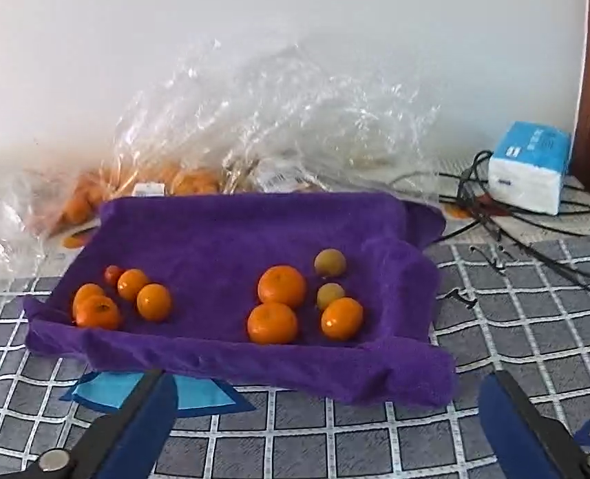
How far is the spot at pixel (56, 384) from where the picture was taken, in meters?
0.328m.
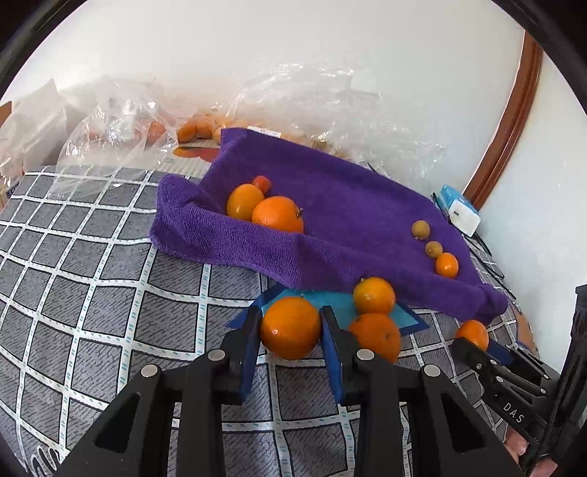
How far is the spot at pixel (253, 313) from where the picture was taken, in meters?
0.107m.
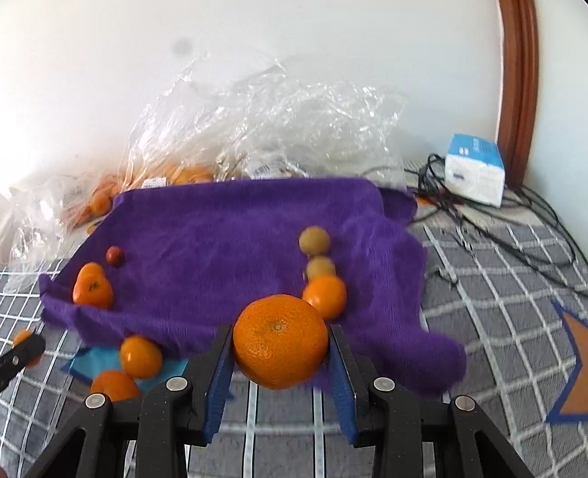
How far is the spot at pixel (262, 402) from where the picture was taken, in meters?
0.157m.
